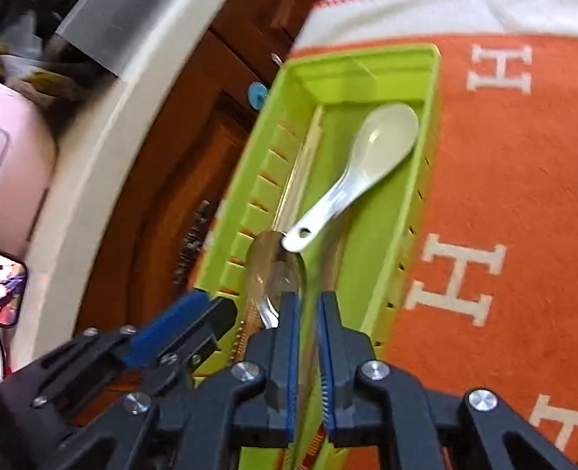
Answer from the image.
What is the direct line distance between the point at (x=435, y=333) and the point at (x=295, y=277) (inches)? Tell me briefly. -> From the point at (x=435, y=333) to the point at (x=295, y=277) it is 3.4 in.
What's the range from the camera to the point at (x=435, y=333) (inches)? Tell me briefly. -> The point at (x=435, y=333) has a depth from the camera of 6.7 in.
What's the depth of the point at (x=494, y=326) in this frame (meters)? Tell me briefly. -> Looking through the camera, the point at (x=494, y=326) is about 0.153 m away.
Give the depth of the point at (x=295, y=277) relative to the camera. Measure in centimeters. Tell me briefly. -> In this image, the depth of the point at (x=295, y=277) is roughly 20.9 cm.
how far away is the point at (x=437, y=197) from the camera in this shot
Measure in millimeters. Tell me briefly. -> The range from the camera to the point at (x=437, y=197) is 193 mm.
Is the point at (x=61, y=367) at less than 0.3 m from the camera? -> Yes
